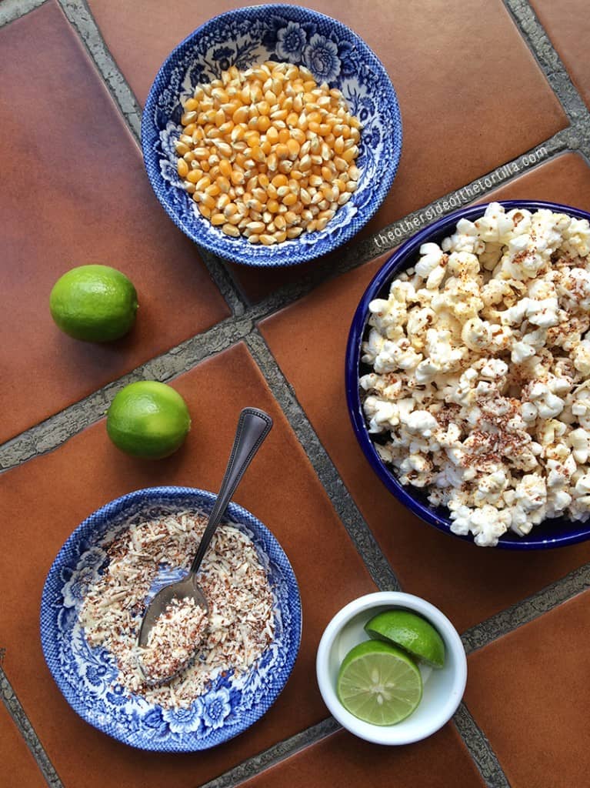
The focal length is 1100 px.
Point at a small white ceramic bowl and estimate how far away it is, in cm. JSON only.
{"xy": [432, 679], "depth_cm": 64.0}
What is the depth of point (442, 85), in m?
0.66
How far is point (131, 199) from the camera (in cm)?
66.0
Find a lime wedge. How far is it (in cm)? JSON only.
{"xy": [379, 683], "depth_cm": 61.7}
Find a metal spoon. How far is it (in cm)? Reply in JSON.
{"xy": [232, 479], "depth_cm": 61.9}
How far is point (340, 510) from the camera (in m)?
0.66
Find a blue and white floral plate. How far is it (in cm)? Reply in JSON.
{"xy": [100, 666], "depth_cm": 64.8}
